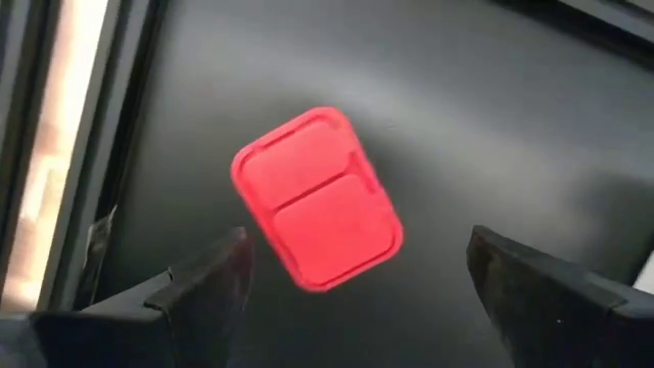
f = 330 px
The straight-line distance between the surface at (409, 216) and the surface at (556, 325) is 0.14 metres.
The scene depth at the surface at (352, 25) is 0.19 metres.
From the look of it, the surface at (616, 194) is 0.21 metres from the camera.
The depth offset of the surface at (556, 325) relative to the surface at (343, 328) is -0.16 metres.
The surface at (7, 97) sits 0.18 metres from the camera.
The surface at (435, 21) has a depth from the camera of 0.18 metres.
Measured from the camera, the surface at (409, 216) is 0.21 metres away.
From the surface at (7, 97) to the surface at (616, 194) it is 0.37 metres.
